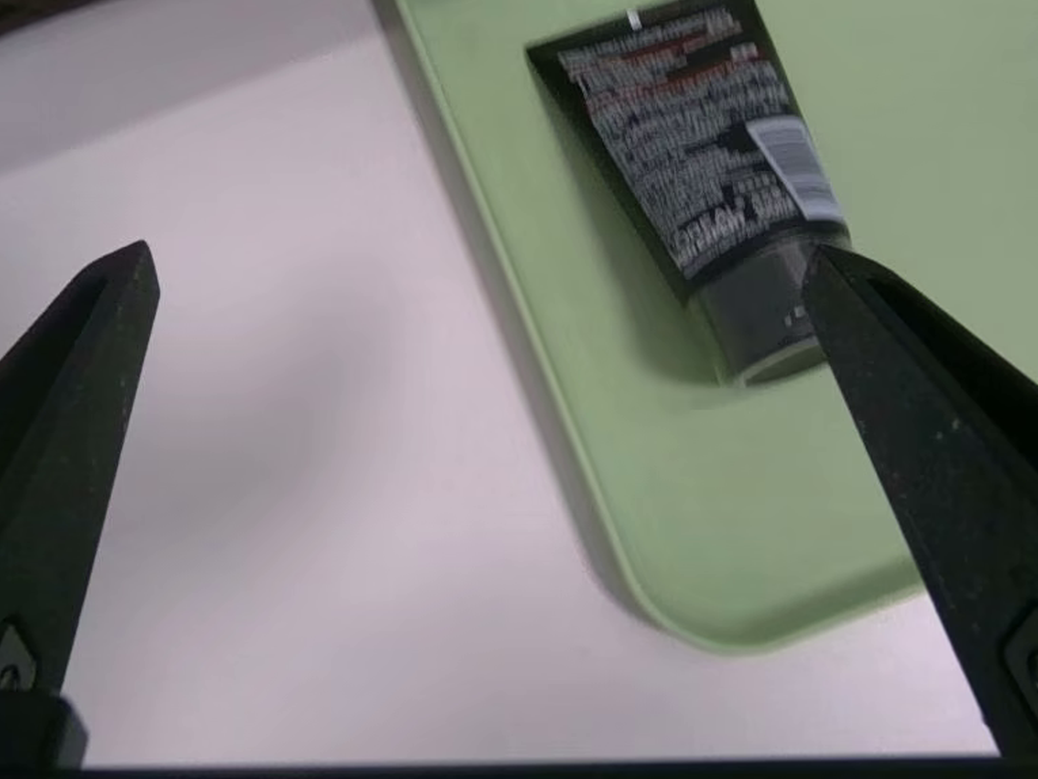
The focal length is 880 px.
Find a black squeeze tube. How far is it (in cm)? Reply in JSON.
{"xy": [668, 84], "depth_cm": 27.3}
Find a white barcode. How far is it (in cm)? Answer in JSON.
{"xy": [776, 132], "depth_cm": 25.1}
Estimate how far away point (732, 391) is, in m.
0.270
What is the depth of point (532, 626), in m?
0.263
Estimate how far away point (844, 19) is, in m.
0.290
